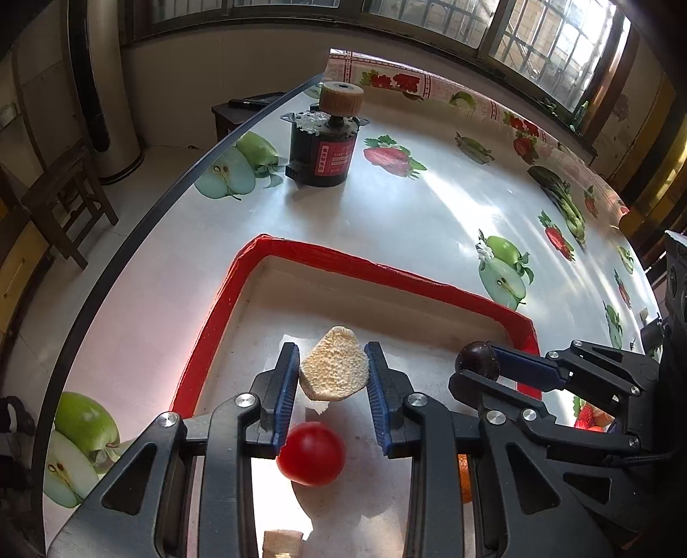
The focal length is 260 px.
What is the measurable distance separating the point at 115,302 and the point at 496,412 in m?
0.193

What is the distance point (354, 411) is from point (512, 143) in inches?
21.91

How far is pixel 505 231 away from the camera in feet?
0.814

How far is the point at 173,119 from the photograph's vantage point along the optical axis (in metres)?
1.226

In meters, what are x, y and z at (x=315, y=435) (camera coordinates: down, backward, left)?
(0.069, -0.104, 0.007)

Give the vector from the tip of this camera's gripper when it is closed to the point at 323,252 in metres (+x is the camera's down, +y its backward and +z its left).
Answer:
(-0.052, -0.022, 0.004)

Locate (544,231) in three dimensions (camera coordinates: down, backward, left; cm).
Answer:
(-6.9, -27.2, -29.7)

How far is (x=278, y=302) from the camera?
6.36 inches

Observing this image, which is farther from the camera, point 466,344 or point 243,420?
point 466,344

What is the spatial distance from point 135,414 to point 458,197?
342 mm

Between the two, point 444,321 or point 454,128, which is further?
point 454,128

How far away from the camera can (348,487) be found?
0.110m

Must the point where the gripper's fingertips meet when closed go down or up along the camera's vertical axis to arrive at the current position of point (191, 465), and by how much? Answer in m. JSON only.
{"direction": "down", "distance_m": 0.023}

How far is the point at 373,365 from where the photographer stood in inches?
3.95

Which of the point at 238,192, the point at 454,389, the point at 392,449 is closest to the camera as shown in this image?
the point at 392,449

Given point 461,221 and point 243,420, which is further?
point 461,221

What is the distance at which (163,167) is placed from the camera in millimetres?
1334

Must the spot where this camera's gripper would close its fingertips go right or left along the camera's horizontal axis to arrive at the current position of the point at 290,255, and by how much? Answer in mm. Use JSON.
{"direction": "left", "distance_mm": 24}

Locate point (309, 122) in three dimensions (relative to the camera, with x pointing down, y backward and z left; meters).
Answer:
(-0.134, -0.194, 0.018)

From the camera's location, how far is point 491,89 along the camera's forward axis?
2.507ft

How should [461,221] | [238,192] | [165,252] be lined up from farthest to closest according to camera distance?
1. [461,221]
2. [238,192]
3. [165,252]

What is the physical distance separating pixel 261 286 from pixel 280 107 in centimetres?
23.3

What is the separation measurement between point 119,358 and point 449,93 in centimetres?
50.1

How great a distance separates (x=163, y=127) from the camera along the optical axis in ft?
4.194

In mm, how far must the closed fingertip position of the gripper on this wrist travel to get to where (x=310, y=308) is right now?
39

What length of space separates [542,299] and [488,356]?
0.156 m

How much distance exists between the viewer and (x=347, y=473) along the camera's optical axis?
0.376 feet
